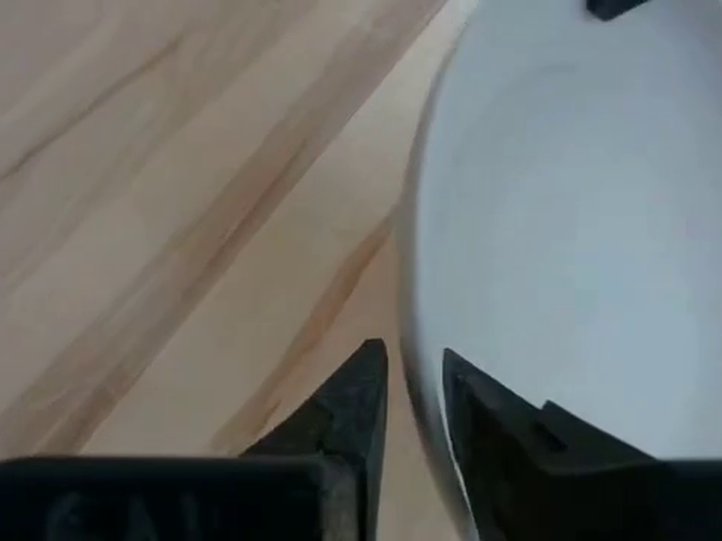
[request] Quick one: depth of point (540, 206)?
[reply] The photo places point (540, 206) at a depth of 149mm.
[request] Quick one: depth of point (18, 269)?
[reply] The photo places point (18, 269) at a depth of 152mm.
[request] Quick one: depth of point (688, 260)?
[reply] The photo places point (688, 260) at a depth of 177mm.
[request] Quick one: depth of point (112, 217)?
[reply] The photo places point (112, 217) at a depth of 169mm.
[request] Quick one: depth of point (32, 364)?
[reply] The photo places point (32, 364) at a depth of 148mm.
